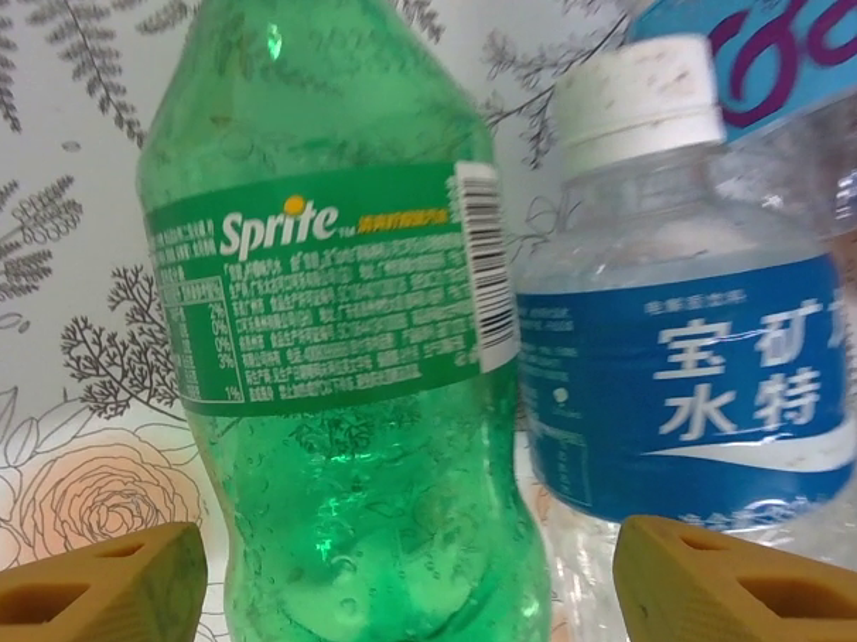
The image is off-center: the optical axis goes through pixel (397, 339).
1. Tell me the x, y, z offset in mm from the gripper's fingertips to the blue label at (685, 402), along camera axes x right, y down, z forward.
[48, -24, 2]
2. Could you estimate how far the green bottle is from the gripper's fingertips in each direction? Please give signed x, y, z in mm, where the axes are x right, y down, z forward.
[-12, -55, -21]
